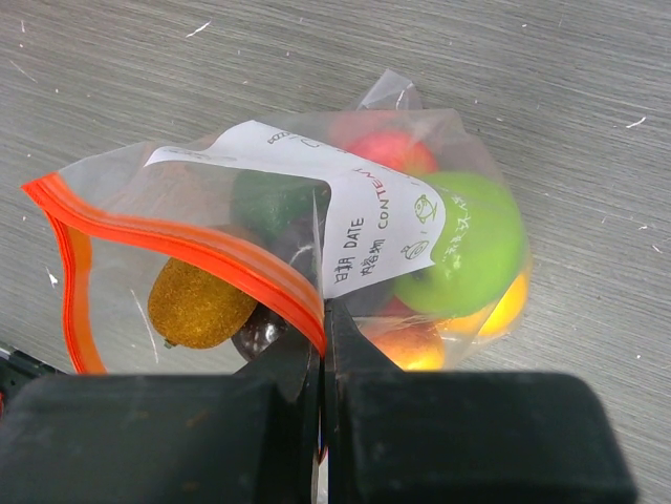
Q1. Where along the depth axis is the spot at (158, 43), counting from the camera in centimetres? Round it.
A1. 35

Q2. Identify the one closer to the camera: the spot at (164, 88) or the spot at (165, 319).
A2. spot at (165, 319)

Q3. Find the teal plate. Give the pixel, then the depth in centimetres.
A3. Not in the image.

